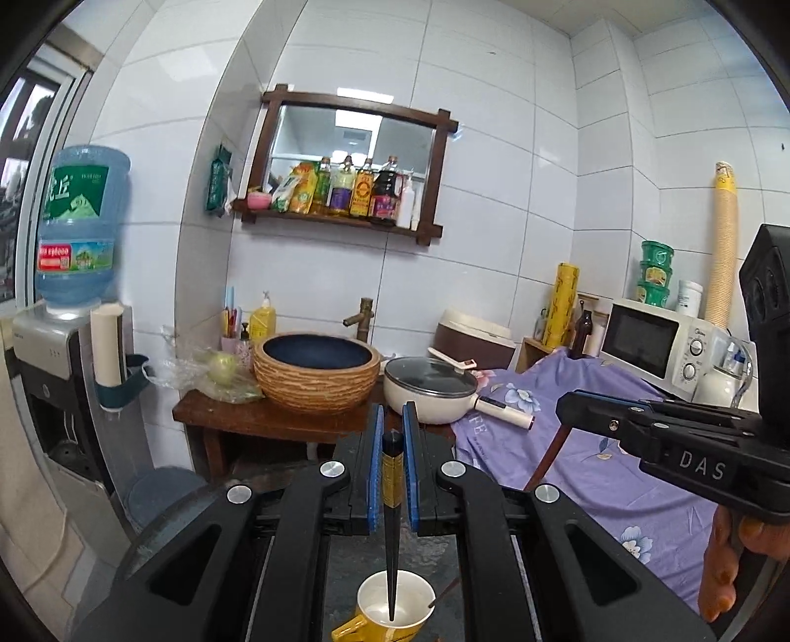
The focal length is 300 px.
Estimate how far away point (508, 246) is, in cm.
121.2
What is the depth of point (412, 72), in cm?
94.3
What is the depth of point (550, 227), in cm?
122.7
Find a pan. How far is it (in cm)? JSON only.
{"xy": [443, 386], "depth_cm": 82.5}
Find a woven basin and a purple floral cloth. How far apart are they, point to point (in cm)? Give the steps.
Woven basin: pixel (311, 373), depth ≈ 72.6 cm
Purple floral cloth: pixel (506, 456), depth ≈ 77.4 cm
Offset in the image plane ≈ 58.2 cm
Depth offset = 77.4 - 72.6 = 4.8 cm
Distance = sqrt(offset in the image plane^2 + depth offset^2) = sqrt(58.2^2 + 4.8^2) = 58.4 cm
